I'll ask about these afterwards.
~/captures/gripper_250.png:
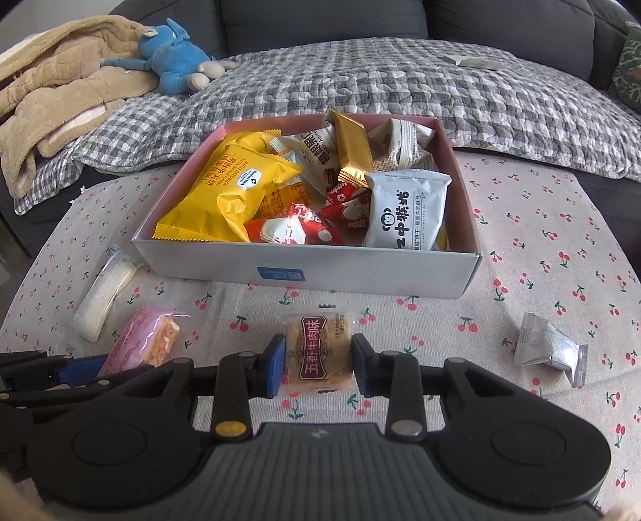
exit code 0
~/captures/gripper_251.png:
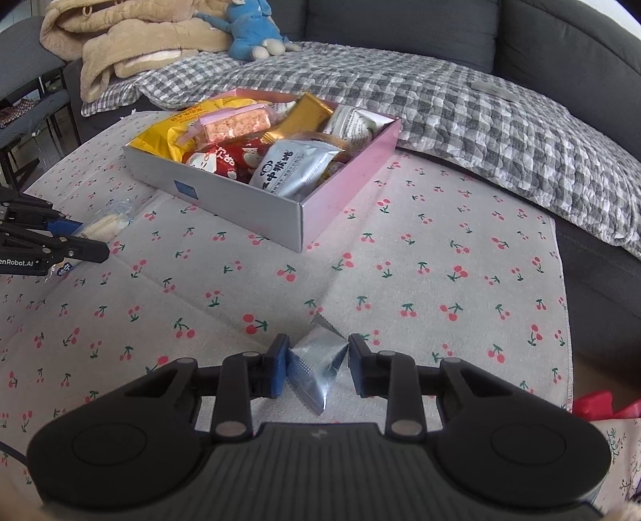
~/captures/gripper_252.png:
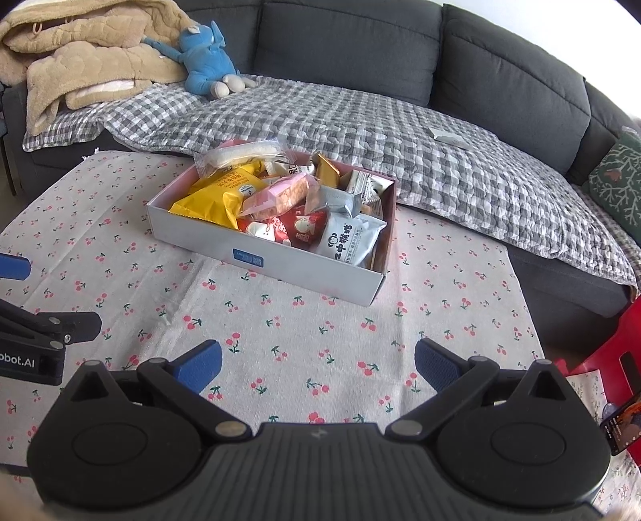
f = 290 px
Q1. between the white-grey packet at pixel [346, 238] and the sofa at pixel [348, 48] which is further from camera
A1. It's the sofa.

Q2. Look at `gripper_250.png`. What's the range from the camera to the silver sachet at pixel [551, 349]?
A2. Looks like 13 centimetres.

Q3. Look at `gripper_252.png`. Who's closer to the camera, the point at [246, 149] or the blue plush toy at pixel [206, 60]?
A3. Going with the point at [246, 149].

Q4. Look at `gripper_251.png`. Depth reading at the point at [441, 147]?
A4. Approximately 29 centimetres.

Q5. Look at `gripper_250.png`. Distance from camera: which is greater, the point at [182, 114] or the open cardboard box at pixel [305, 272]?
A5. The point at [182, 114] sits farther back.

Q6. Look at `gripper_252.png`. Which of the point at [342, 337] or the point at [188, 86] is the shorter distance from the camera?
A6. That's the point at [342, 337].

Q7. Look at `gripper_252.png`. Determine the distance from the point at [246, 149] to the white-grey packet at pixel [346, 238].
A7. Roughly 16 centimetres.

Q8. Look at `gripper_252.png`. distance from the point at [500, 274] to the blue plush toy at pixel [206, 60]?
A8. Around 81 centimetres, point to point.

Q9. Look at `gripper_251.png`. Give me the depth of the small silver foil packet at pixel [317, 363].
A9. The camera is 12 centimetres from the small silver foil packet at pixel [317, 363].

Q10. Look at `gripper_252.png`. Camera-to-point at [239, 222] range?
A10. Somewhere near 28 centimetres.

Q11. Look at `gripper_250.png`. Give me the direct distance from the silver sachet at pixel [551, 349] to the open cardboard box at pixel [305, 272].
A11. I'd say 17 centimetres.

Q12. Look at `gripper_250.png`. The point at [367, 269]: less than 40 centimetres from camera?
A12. Yep

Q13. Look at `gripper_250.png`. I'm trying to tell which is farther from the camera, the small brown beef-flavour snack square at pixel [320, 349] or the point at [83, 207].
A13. That's the point at [83, 207].

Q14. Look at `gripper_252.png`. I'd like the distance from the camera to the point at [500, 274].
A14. 35 centimetres or so.

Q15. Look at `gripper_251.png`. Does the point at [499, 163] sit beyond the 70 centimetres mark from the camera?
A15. Nope

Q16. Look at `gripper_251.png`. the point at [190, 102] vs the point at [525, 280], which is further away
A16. The point at [190, 102] lies farther out.

